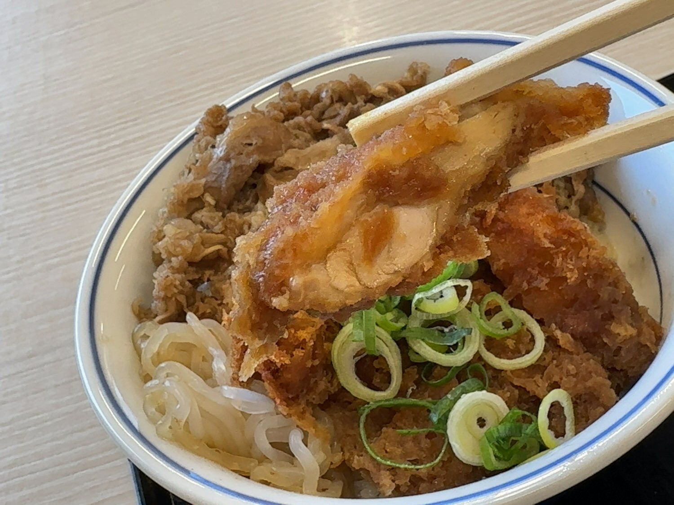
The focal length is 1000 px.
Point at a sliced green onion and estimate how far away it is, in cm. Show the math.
Pixel: (410, 432)
Opposite edges: (366, 405), (436, 464)
Size in pixels = √((436 - 366)² + (464 - 405)²) = 92 px
Real size ≈ 2.3 cm
Depth = focal length · real size / size in pixels = 1000 · 2.3 / 92 = 25.0 cm
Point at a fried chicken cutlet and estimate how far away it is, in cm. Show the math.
Pixel: (394, 207)
Opposite edges: (232, 312), (599, 86)
Size in pixels = √((599 - 232)² + (312 - 86)²) = 431 px
Real size ≈ 8.9 cm
Depth = focal length · real size / size in pixels = 1000 · 8.9 / 431 = 20.6 cm
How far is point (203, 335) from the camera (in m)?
0.275
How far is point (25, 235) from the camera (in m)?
0.349
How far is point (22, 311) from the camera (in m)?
0.327
